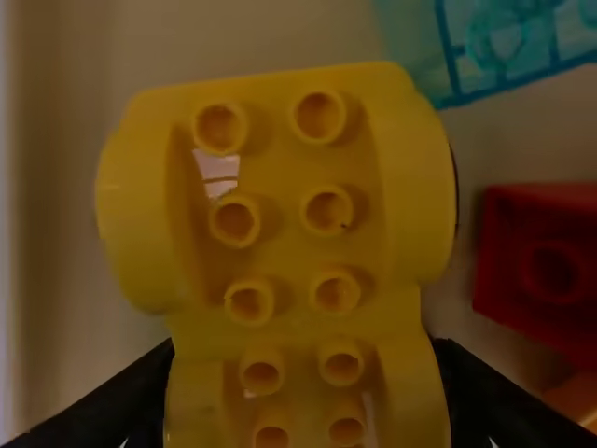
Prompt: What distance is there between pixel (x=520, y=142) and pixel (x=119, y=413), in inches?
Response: 4.0 inches

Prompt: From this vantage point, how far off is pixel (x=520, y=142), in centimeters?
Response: 8.7 centimeters

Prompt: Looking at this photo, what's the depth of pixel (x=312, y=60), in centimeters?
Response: 7.9 centimeters

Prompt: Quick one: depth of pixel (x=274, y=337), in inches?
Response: 2.9 inches

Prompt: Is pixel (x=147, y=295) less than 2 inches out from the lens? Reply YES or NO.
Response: NO

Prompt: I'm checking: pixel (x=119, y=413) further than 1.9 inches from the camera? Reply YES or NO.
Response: YES

